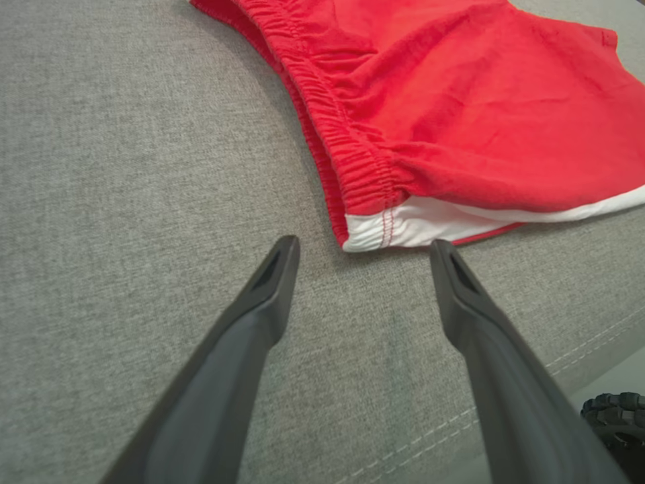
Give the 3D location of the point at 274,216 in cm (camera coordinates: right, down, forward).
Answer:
(-1.9, -1.0, 13.8)

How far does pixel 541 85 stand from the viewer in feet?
0.689

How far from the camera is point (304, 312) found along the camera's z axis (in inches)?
4.87

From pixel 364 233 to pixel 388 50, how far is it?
0.112 meters

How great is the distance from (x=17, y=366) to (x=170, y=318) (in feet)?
0.142

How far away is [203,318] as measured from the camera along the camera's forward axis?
4.59 inches

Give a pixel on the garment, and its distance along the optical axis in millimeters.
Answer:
(462, 100), 189 millimeters

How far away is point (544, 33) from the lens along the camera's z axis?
0.760 ft

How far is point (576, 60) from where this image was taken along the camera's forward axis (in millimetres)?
224

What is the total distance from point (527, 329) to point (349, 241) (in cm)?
9.3

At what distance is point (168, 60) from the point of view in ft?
0.567

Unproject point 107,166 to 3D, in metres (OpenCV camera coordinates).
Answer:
(-0.084, -0.030, 0.136)

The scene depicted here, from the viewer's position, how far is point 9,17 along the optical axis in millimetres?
175

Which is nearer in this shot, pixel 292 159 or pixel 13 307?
pixel 13 307

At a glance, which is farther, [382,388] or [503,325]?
[382,388]

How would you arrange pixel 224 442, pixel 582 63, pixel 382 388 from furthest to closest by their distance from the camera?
pixel 582 63 → pixel 382 388 → pixel 224 442

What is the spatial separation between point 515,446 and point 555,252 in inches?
5.47

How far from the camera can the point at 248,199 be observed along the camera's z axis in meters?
0.140
